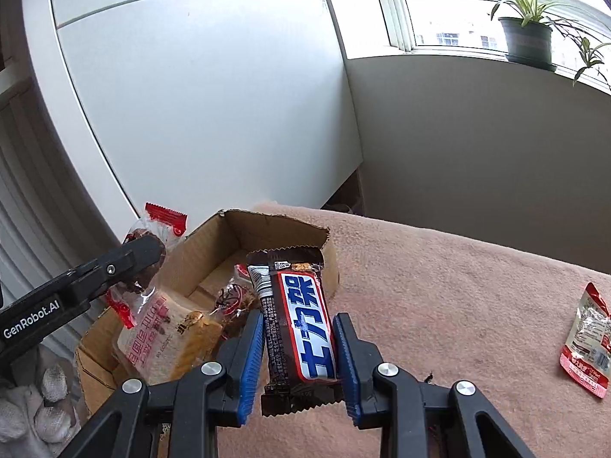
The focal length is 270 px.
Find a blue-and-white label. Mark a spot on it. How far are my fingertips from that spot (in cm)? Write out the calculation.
Where the fingertips would meet: at (298, 323), depth ≈ 12.9 cm
Blue-and-white label: at (310, 326), depth ≈ 11.1 cm
Forward = object depth − fingertip depth = 11.1 − 12.9 = -1.8 cm
Right of the fingertips ≈ 0.5 cm
Down from the fingertips ≈ -0.4 cm
Distance = √(forward² + right² + down²) = √((-1.8)² + 0.5² + (-0.4)²) = 1.9 cm
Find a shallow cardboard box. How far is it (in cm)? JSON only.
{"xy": [200, 267], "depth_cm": 31.3}
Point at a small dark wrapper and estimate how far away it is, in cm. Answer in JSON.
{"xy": [286, 277], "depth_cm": 12.7}
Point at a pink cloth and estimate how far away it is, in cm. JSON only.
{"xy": [453, 306], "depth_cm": 20.7}
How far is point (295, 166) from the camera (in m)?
0.52
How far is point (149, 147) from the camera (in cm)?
27.8
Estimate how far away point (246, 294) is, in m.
0.24
